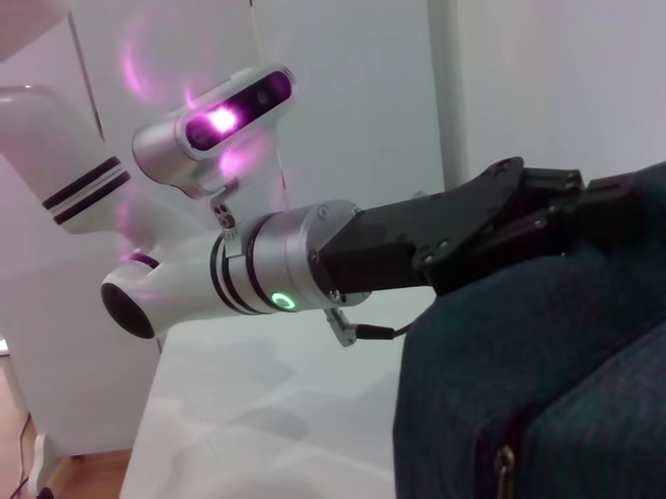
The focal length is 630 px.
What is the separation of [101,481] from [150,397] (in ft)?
3.92

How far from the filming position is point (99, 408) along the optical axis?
5.071 feet

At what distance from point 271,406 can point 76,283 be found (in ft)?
3.57

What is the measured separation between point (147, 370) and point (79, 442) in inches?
10.87

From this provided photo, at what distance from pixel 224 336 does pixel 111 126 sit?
2.648 ft

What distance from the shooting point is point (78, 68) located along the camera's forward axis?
4.060 feet

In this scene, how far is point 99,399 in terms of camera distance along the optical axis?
1.54 m

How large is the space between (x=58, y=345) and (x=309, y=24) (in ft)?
3.06

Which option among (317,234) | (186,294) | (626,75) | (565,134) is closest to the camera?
(317,234)

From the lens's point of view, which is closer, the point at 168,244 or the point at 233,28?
the point at 168,244

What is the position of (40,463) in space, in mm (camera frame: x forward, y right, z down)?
(1562, -737, 520)

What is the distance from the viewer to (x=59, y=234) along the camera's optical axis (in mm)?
1394

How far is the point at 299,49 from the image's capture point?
1.23 m

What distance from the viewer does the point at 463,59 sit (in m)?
1.19

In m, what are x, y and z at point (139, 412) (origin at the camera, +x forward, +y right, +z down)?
(1.548, -0.488, 0.392)

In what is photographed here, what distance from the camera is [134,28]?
1.21m

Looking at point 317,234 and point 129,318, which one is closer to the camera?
point 317,234

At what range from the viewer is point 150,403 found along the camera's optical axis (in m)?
0.52

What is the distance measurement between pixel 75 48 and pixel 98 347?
67.5 cm

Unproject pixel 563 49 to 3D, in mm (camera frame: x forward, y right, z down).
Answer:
(851, 299, -271)

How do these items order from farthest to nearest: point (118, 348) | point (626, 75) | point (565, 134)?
1. point (118, 348)
2. point (565, 134)
3. point (626, 75)

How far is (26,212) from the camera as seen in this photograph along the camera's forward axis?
1374mm

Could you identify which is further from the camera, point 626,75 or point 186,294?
point 626,75
